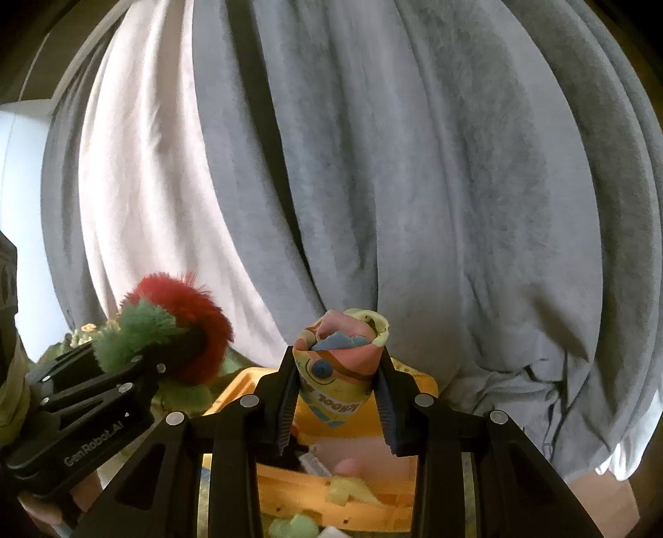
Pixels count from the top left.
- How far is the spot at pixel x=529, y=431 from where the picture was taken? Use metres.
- The spot at pixel x=529, y=431 sits about 0.27 metres away.
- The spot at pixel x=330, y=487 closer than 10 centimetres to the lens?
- No
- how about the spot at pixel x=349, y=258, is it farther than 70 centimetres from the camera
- No
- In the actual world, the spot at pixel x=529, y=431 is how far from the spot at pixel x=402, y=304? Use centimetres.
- Just about 32 centimetres.
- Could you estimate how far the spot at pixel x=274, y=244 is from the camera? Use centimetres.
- Around 32 centimetres.
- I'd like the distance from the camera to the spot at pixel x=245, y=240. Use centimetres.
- Its depth is about 34 centimetres.
